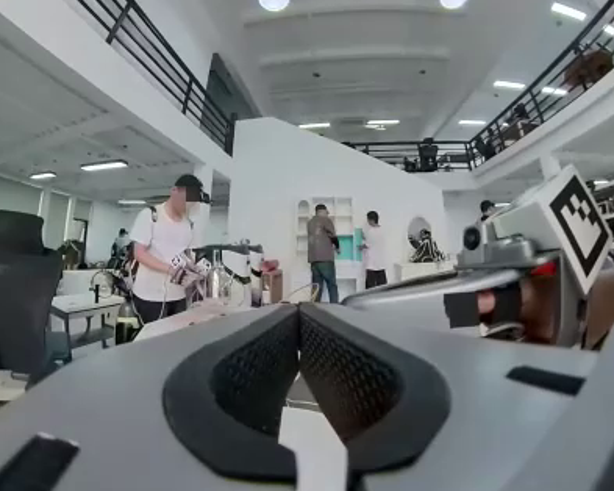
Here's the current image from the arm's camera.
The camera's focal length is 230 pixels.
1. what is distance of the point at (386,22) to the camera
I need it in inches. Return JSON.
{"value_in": 130.9}
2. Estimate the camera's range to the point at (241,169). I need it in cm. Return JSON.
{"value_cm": 400.0}
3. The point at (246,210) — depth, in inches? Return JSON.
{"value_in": 156.3}
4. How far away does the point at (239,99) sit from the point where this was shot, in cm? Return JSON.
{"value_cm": 516.9}
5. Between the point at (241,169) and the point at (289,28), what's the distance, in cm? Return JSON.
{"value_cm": 315.5}
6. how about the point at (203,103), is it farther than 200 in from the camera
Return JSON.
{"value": false}
